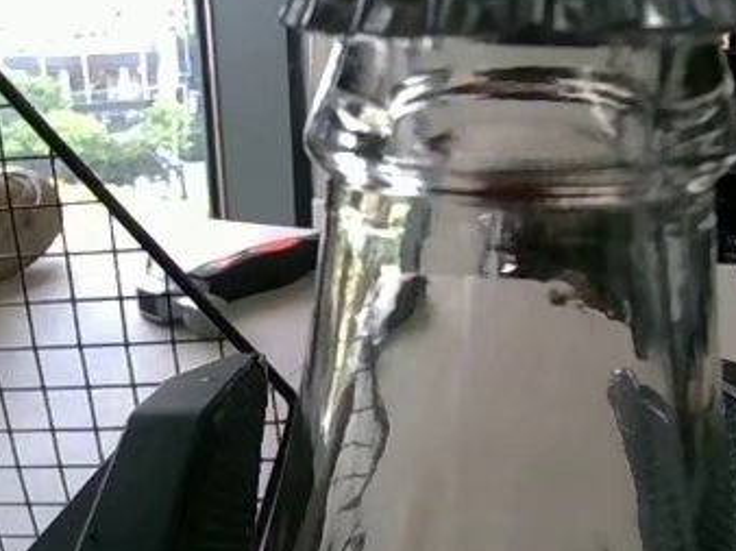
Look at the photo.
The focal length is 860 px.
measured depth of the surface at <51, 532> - 7 cm.
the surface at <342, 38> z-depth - 7 cm.
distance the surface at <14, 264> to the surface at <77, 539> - 55 cm.
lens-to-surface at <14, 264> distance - 57 cm.
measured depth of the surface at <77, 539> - 7 cm.
